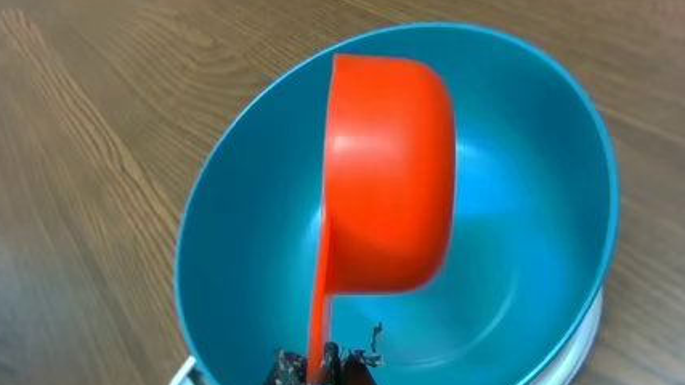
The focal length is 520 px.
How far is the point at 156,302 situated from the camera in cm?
34.5

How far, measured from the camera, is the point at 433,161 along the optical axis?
0.367 ft

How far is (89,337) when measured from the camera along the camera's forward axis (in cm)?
35.5

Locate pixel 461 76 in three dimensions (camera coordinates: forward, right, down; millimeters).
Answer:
(227, 52, -51)

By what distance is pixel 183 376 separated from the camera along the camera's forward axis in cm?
28.9

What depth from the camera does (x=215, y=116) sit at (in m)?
0.42

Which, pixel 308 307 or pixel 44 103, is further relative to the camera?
pixel 44 103

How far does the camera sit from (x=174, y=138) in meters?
0.43

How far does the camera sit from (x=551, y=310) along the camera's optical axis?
0.652 feet

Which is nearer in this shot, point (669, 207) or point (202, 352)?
point (202, 352)

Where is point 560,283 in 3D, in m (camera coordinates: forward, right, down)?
(0.200, 0.083, 0.035)

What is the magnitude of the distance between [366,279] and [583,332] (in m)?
0.14

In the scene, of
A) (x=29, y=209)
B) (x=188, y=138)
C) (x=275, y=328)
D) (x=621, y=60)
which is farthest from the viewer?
(x=29, y=209)

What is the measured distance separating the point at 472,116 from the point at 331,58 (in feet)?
0.23

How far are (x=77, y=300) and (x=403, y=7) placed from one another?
0.33 meters

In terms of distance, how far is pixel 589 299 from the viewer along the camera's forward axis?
14.0 centimetres

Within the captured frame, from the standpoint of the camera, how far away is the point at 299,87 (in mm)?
245

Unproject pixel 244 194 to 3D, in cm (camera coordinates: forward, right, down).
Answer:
(24.8, -4.7, 0.1)

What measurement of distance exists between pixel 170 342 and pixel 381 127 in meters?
0.27

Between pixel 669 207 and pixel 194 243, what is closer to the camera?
pixel 194 243

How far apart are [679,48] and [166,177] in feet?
1.15

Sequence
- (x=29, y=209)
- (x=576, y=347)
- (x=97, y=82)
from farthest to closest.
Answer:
(x=97, y=82) → (x=29, y=209) → (x=576, y=347)

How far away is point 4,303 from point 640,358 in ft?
1.45
